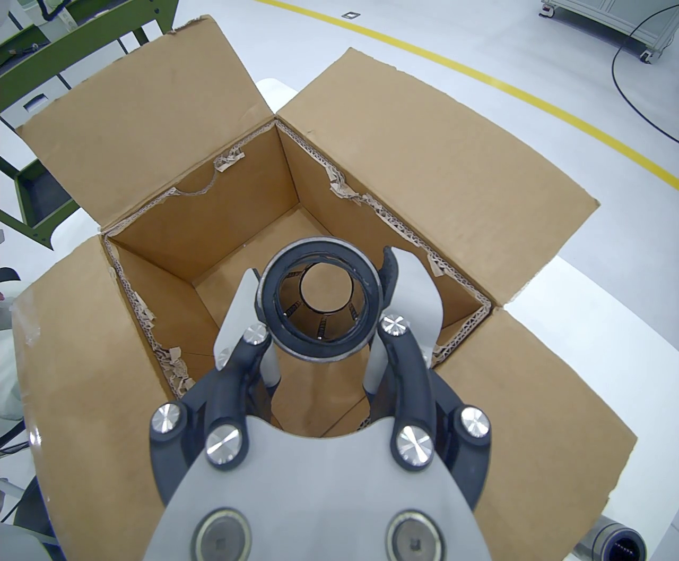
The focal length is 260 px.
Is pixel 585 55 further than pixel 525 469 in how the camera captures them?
Yes

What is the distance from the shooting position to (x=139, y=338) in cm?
20.1

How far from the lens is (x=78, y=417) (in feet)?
0.58

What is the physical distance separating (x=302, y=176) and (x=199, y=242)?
16.5 centimetres

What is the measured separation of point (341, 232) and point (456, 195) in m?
0.17

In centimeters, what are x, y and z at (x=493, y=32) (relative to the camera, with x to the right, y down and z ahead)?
(117.6, -173.0, 165.5)

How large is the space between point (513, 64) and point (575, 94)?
16.89 inches

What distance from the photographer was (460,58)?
156.3 cm

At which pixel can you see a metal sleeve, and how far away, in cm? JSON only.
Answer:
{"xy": [326, 347], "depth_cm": 9.5}

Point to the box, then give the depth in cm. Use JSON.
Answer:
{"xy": [424, 159], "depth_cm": 22.6}

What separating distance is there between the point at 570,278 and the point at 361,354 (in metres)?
0.32

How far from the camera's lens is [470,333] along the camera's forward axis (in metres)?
0.19

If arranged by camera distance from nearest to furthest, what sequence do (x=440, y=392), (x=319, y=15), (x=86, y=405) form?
1. (x=440, y=392)
2. (x=86, y=405)
3. (x=319, y=15)

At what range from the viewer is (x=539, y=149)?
1231 mm

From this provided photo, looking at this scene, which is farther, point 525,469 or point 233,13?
point 233,13

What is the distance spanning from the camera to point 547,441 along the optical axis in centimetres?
15.2

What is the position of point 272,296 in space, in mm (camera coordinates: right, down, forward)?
(-23, 10, 98)

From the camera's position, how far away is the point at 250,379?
79mm

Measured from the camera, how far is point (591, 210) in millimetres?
186
